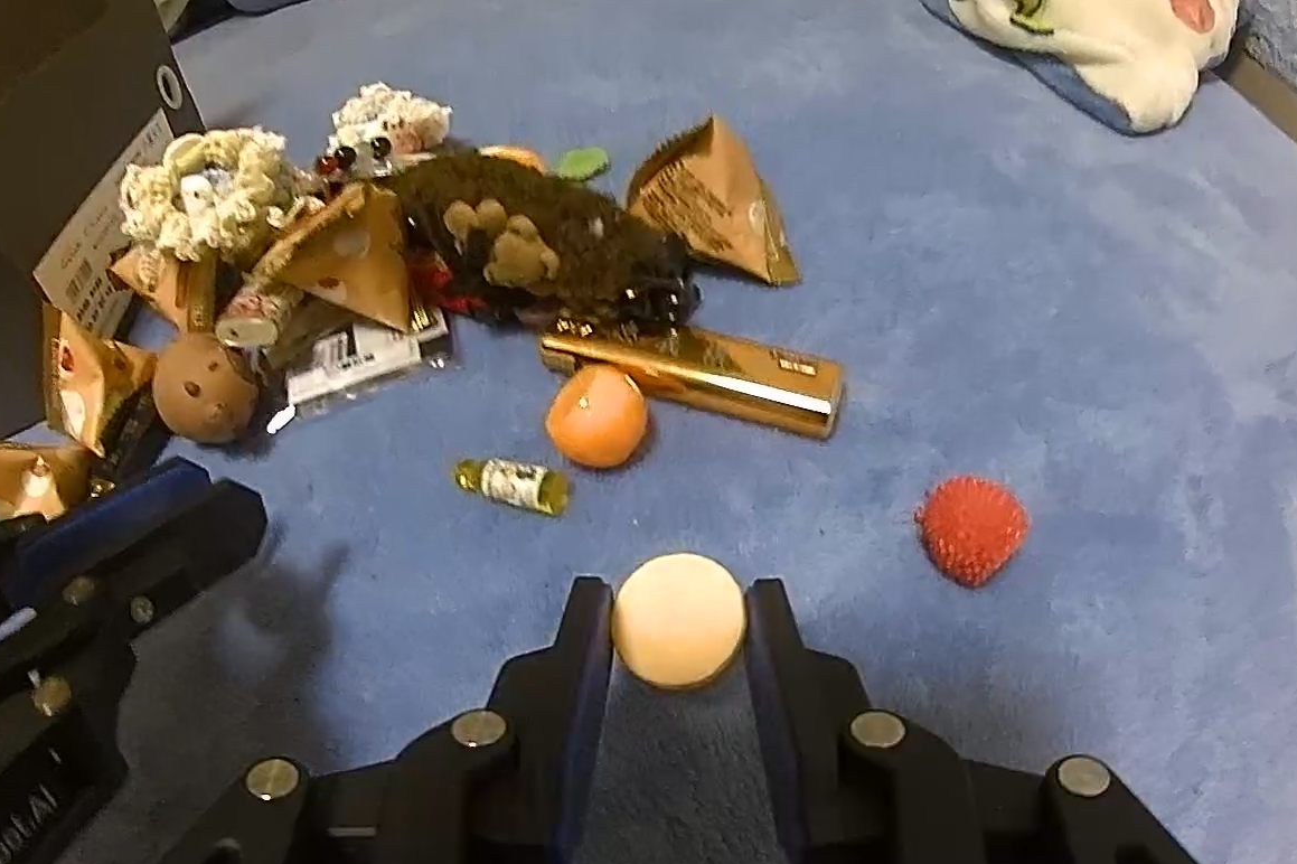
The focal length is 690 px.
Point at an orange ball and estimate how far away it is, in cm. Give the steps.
Pixel: (595, 418)
Opposite edges: (567, 459), (633, 380)
Size in the image = √((633 - 567)² + (459 - 380)²) = 103 px
Physical size ≈ 2.5 cm
Distance from the camera = focal length × physical size / size in the image = 690 × 2.5 / 103 = 16.7 cm
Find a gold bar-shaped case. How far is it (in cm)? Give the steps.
Pixel: (693, 367)
Opposite edges: (546, 332), (840, 404)
Size in the image = √((840 - 546)² + (404 - 332)²) = 303 px
Physical size ≈ 8.1 cm
Distance from the camera = focal length × physical size / size in the image = 690 × 8.1 / 303 = 18.4 cm
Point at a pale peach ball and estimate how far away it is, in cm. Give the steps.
Pixel: (679, 619)
Opposite edges: (678, 553), (678, 691)
Size in the image = 691 - 553 = 138 px
Physical size ≈ 2.4 cm
Distance from the camera = focal length × physical size / size in the image = 690 × 2.4 / 138 = 12.0 cm
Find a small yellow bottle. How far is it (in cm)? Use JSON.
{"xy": [514, 485], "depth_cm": 16.0}
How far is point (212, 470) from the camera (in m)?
0.181
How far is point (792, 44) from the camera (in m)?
0.332
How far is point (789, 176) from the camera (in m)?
0.246
